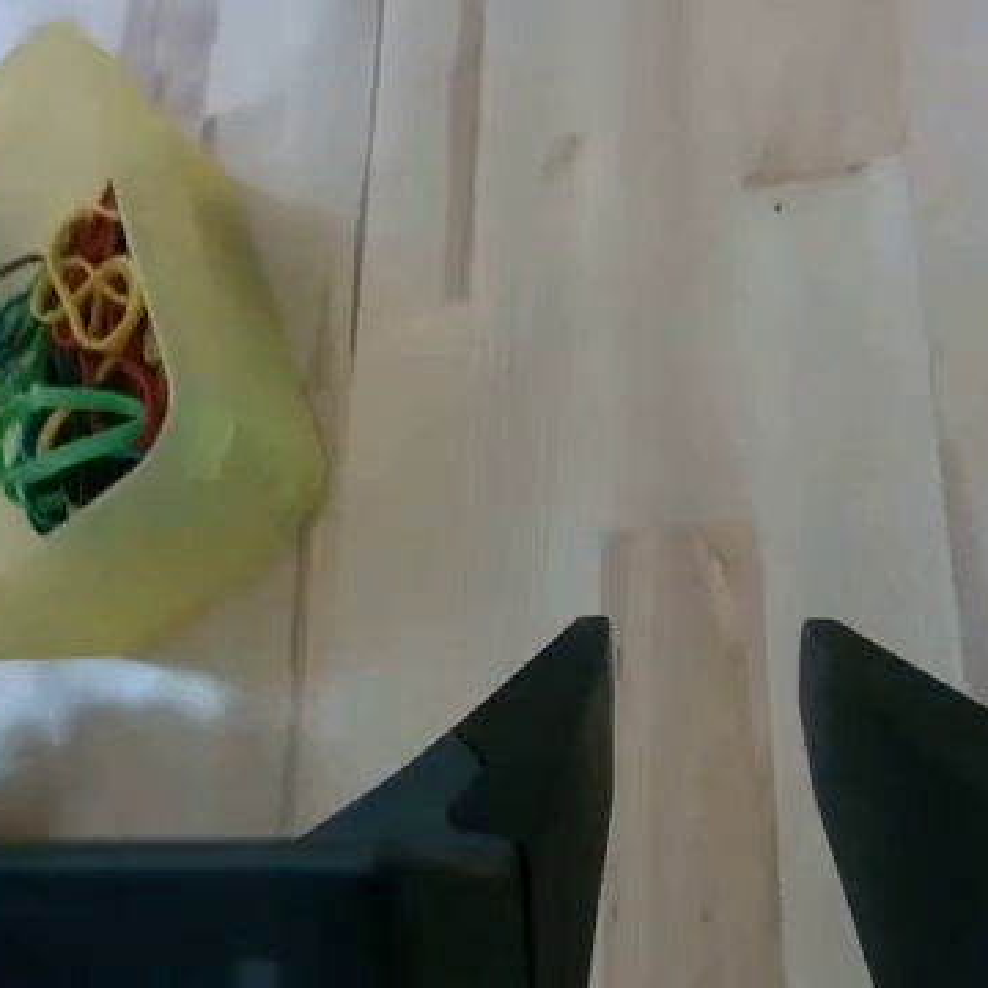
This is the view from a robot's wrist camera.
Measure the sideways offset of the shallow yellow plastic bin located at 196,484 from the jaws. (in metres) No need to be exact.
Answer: left 0.12 m
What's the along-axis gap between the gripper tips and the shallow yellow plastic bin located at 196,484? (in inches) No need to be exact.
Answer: roughly 5 in
